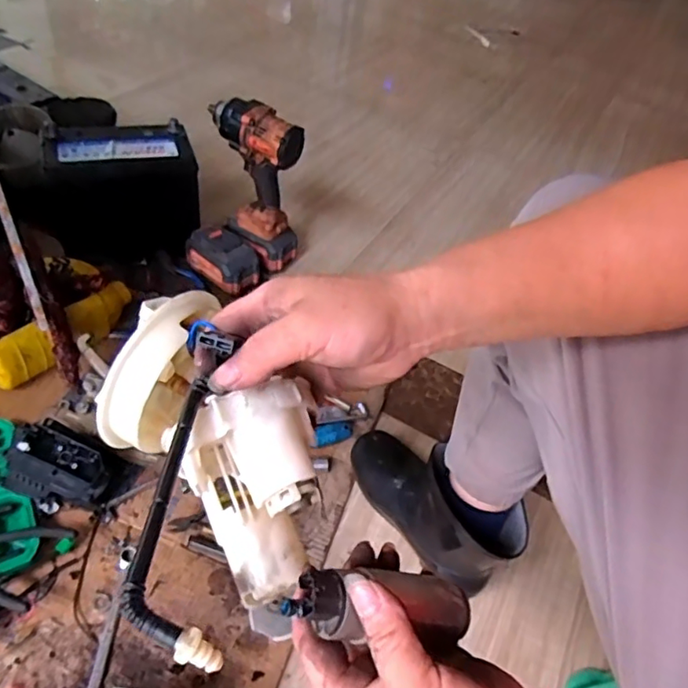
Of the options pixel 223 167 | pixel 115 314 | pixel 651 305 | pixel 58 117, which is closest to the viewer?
pixel 651 305

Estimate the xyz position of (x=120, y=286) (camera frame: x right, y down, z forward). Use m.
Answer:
(-0.354, -0.092, 0.895)

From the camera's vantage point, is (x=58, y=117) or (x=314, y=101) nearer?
(x=58, y=117)

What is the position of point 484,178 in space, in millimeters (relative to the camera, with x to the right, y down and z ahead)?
(373, -438, 1494)

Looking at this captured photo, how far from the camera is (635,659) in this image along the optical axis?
314 mm

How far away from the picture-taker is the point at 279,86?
1646 millimetres

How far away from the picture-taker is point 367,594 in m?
0.270

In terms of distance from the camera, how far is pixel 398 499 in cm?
73.0

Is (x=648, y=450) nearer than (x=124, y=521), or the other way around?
(x=648, y=450)

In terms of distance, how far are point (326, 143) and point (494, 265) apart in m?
1.303

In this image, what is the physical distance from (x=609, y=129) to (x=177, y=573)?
2004 millimetres

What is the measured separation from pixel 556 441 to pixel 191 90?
1669 mm

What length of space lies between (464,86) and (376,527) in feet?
5.571

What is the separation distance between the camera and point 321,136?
1525 mm

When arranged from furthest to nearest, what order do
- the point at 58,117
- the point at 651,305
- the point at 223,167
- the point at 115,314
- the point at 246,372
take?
the point at 223,167 → the point at 58,117 → the point at 115,314 → the point at 651,305 → the point at 246,372

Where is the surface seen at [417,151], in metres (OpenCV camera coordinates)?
(0.201, -0.525, 1.542)

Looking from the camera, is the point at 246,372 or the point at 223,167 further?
the point at 223,167

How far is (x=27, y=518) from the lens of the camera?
67.7cm

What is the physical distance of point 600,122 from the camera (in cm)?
195.5

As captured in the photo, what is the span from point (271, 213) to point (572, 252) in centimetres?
74.8

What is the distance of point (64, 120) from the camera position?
3.728 ft

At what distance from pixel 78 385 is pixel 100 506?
17.2 cm

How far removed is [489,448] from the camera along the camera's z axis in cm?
55.8
